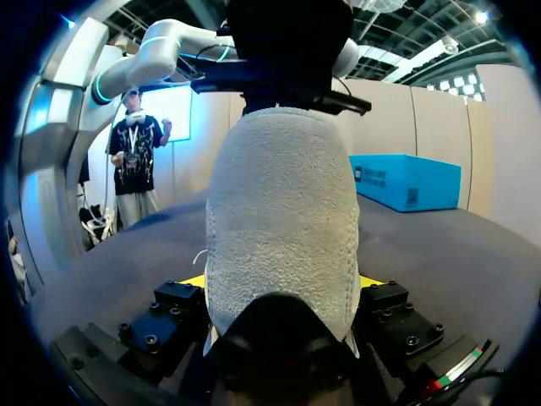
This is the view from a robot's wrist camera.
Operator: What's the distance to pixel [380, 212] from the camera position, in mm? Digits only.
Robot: 373
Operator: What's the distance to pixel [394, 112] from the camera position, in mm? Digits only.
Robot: 1441
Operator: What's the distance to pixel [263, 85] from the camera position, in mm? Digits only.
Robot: 99
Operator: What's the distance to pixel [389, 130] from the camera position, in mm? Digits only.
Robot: 1513
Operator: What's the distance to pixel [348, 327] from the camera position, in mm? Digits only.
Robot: 63
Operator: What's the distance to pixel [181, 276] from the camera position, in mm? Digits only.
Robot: 159
